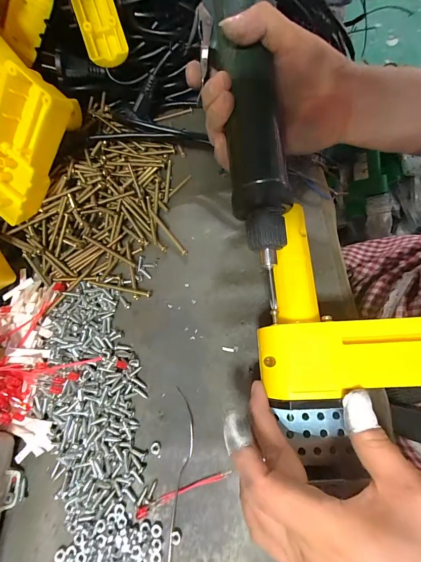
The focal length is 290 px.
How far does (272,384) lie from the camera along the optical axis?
0.19 metres

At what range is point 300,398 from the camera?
18.0 cm

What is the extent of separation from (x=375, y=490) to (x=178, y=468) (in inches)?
5.03

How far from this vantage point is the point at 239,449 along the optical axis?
0.16m

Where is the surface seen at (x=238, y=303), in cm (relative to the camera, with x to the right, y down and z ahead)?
(2.4, 2.0, 25.2)

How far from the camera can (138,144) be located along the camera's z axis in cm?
30.9

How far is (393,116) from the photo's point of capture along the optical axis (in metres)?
0.22

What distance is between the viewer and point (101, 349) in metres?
0.24

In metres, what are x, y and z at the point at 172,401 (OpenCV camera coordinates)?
(-0.030, 0.094, 0.227)

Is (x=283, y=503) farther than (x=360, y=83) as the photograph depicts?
No

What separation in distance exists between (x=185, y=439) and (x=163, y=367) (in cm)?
5.6

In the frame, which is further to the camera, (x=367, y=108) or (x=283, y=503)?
(x=367, y=108)

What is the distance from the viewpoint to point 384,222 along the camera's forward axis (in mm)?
902

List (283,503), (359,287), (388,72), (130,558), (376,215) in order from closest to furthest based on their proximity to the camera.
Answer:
(283,503), (130,558), (388,72), (359,287), (376,215)

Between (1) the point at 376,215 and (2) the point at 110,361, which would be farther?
(1) the point at 376,215

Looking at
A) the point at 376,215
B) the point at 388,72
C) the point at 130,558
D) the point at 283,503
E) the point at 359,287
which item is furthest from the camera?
the point at 376,215

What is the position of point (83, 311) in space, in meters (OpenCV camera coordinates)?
(-0.111, 0.026, 0.252)

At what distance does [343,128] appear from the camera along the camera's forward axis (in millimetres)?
216

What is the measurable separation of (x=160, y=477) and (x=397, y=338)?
189 millimetres

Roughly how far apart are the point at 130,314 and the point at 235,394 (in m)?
0.11

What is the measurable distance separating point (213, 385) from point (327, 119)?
0.22 m

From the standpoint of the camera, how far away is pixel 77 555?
194 mm

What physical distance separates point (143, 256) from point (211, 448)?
17.2 cm
